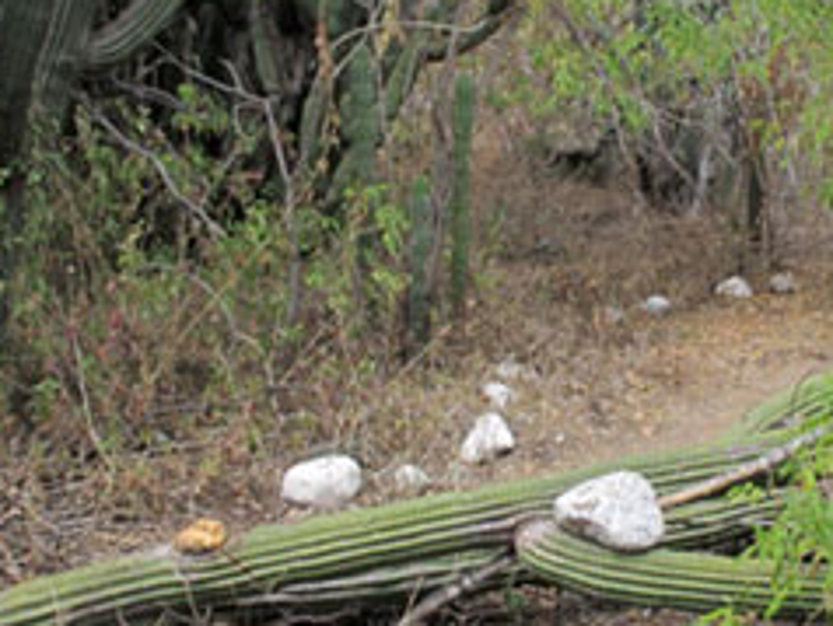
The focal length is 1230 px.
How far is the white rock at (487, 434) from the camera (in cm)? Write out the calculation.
Edge pixels: (460, 443), (516, 443)
Actual size ≈ 19.8 cm
Size in the image = 516 − 460 = 56 px
Depth = focal length × actual size ÷ size in the image = 1230 × 19.8 ÷ 56 = 434.9 cm
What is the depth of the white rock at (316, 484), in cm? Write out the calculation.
Edge pixels: (280, 486), (362, 477)
Actual size ≈ 26.4 cm
Size in the image = √((362 − 280)² + (486 − 477)²) = 82 px
Depth = focal length × actual size ÷ size in the image = 1230 × 26.4 ÷ 82 = 396.0 cm
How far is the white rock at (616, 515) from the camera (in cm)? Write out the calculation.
Edge pixels: (552, 512), (664, 512)
Actual size ≈ 27.0 cm
Size in the image = 664 − 552 = 112 px
Depth = focal length × actual size ÷ size in the image = 1230 × 27.0 ÷ 112 = 296.5 cm
